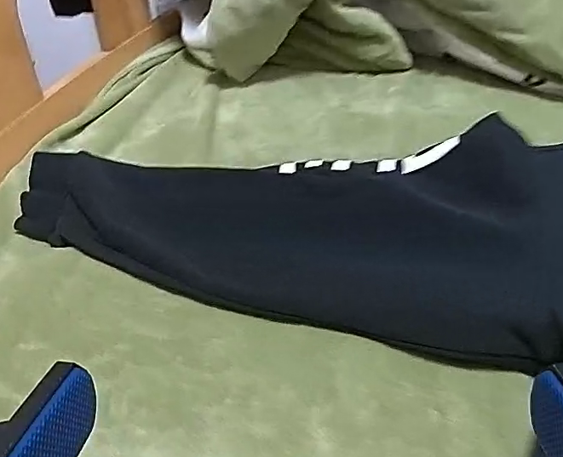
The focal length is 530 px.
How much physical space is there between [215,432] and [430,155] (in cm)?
30.3

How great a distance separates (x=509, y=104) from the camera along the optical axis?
555 mm

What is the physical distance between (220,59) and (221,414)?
1.488ft

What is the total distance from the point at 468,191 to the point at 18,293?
0.387 m

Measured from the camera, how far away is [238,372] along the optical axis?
33.1 cm

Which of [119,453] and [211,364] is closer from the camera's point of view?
[119,453]

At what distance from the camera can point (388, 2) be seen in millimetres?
624

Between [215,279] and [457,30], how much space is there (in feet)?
1.400

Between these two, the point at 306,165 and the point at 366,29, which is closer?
the point at 306,165

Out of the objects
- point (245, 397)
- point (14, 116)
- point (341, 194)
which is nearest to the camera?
point (245, 397)

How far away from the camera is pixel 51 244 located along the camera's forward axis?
450 millimetres

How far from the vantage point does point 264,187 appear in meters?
0.448

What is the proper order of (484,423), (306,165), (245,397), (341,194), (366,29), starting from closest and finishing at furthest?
(484,423)
(245,397)
(341,194)
(306,165)
(366,29)

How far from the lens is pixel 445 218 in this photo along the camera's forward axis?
1.274ft

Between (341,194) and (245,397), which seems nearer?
(245,397)

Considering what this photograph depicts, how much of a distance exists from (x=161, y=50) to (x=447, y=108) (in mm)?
432

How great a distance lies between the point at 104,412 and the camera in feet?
1.021

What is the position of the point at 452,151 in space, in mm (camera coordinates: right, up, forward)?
(150, 67, 440)

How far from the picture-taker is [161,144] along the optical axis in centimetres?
56.1

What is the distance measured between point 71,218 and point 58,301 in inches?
3.67

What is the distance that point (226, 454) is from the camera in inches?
11.21

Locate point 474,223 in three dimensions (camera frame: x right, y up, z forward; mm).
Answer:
(147, 4, 380)

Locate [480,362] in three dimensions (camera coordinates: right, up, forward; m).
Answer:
(0.126, -0.086, 0.309)
